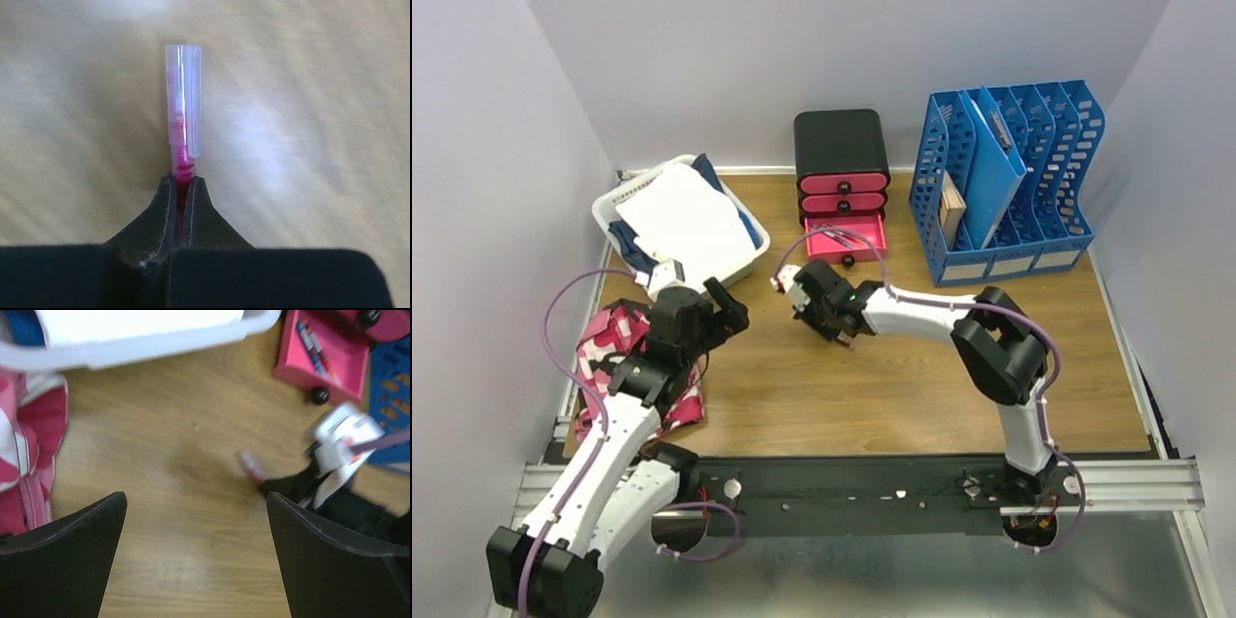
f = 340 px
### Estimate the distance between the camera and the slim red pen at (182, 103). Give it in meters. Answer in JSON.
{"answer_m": 0.141}

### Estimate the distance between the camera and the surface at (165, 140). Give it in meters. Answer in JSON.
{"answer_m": 0.149}

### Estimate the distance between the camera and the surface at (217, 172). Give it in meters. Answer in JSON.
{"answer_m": 0.158}

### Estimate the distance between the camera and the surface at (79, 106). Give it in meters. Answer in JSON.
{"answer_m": 0.138}

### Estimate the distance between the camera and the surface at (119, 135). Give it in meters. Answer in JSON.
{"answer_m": 0.145}

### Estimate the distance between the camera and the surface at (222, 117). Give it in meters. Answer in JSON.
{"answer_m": 0.150}

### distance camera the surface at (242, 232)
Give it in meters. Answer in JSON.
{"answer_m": 0.171}

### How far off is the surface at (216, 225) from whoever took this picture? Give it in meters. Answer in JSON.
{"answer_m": 0.093}

